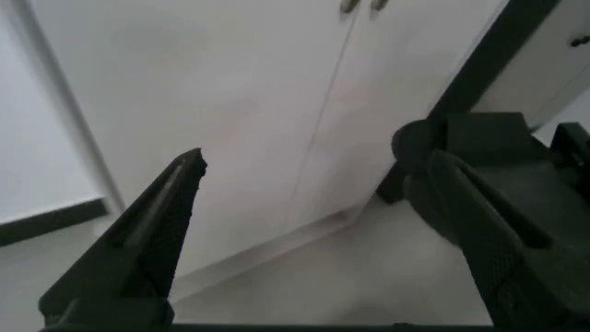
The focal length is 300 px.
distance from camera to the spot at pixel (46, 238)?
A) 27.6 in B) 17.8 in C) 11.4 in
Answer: B
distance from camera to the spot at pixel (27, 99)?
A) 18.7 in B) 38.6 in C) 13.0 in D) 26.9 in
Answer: C
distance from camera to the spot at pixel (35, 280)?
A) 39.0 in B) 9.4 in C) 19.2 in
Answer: C
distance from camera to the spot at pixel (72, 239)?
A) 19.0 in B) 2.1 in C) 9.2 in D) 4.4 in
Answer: A
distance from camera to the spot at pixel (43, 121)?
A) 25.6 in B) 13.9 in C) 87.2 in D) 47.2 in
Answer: B
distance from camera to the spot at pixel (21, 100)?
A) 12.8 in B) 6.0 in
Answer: A
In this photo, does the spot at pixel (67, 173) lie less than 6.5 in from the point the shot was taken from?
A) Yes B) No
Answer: B
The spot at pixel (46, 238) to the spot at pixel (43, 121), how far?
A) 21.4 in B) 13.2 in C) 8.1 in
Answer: C
